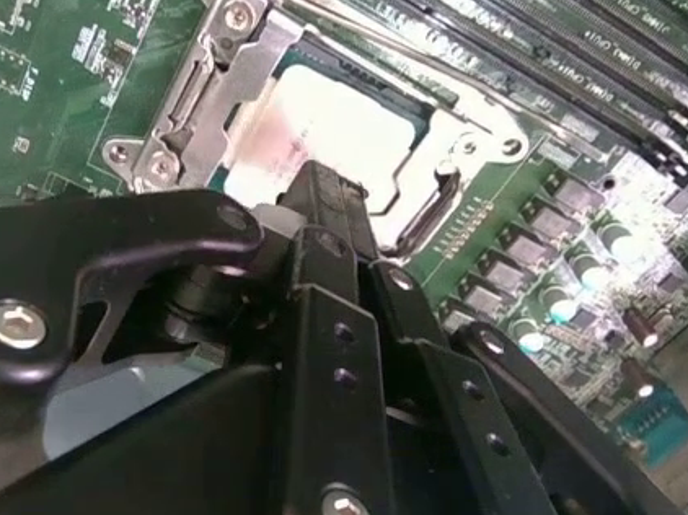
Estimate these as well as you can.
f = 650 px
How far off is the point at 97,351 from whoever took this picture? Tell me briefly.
The point at 97,351 lies at roughly 9.3 centimetres from the camera.

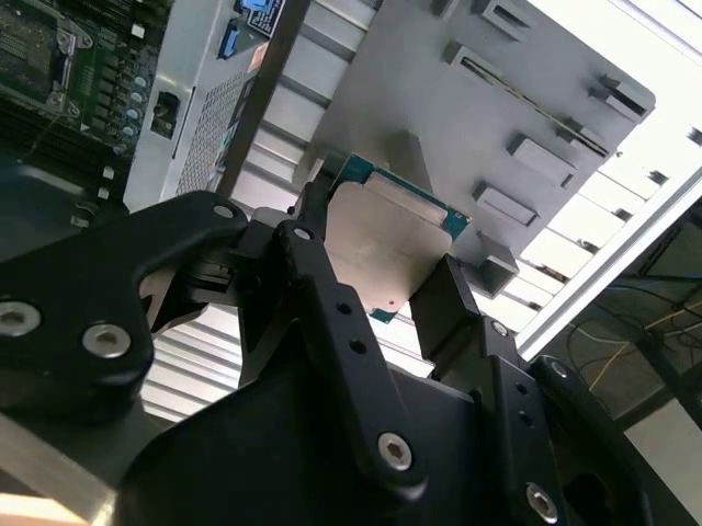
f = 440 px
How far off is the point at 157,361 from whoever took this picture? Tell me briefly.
The point at 157,361 lies at roughly 50.7 centimetres from the camera.

